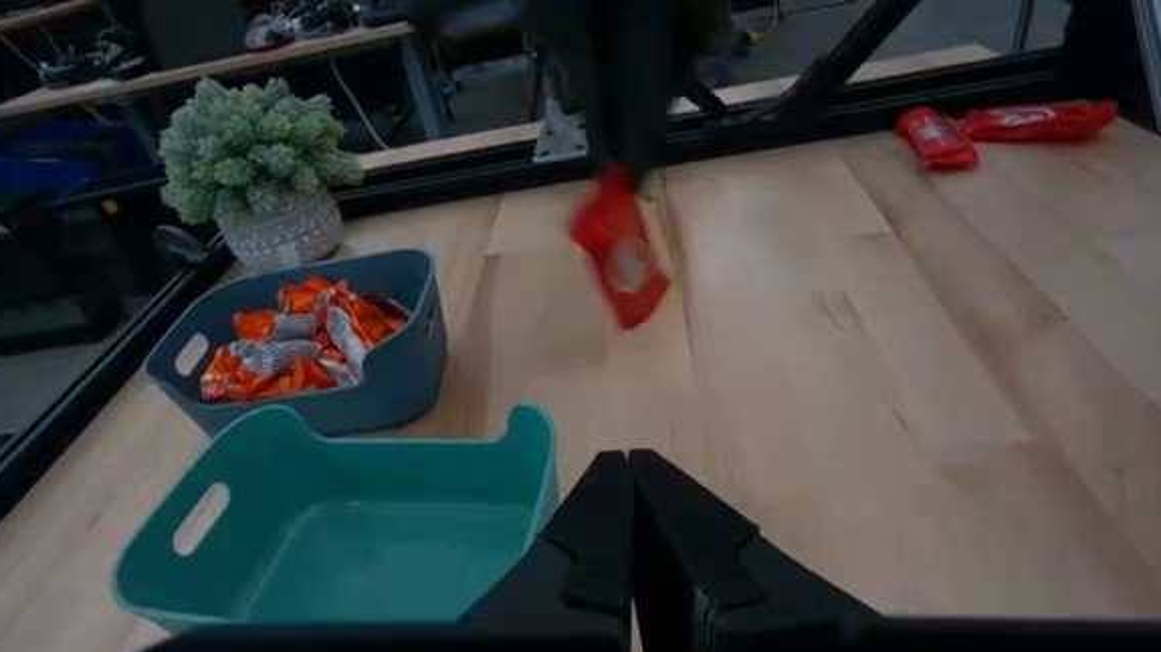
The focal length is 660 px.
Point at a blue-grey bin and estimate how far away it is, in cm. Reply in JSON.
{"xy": [394, 396], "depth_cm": 34.2}
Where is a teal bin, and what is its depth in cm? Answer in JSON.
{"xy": [372, 531], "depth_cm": 29.9}
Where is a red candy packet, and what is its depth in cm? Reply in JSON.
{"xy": [1048, 122], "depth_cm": 45.9}
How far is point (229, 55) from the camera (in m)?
2.15
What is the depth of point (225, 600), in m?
0.28
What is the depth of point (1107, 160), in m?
0.43
